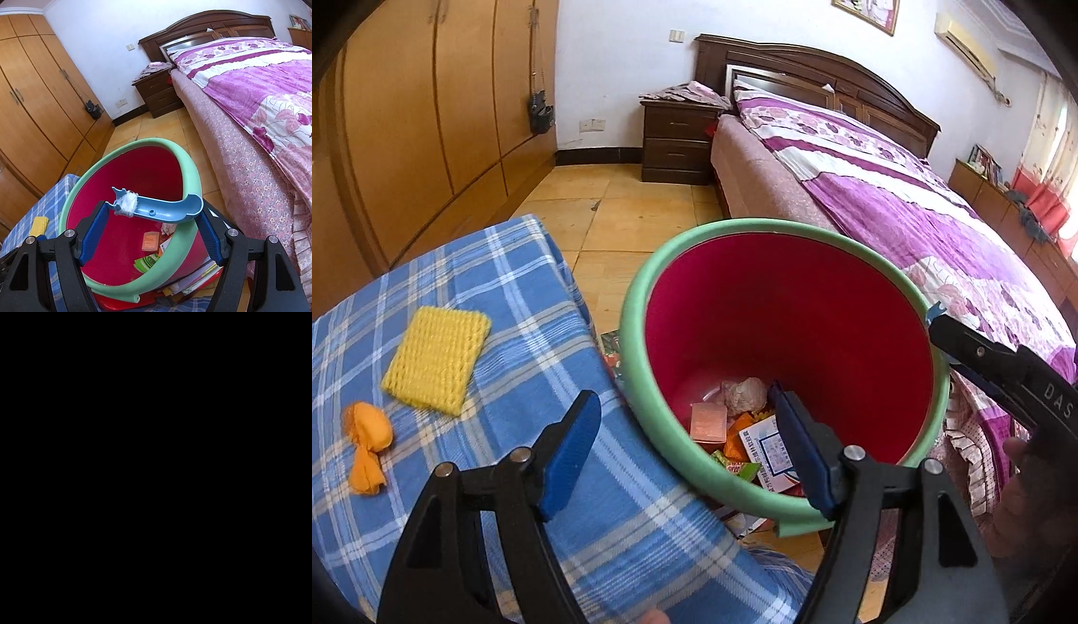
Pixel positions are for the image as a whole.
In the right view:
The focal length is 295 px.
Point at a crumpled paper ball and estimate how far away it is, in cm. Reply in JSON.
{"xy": [746, 394], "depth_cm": 37.3}
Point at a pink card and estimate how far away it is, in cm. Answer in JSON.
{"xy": [708, 423], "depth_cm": 34.0}
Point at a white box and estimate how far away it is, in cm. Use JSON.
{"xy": [772, 452], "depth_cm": 30.4}
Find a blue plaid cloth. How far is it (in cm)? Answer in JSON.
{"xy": [513, 298], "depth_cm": 20.4}
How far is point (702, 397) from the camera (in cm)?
38.3
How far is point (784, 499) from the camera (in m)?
0.117
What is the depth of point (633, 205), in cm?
144.0
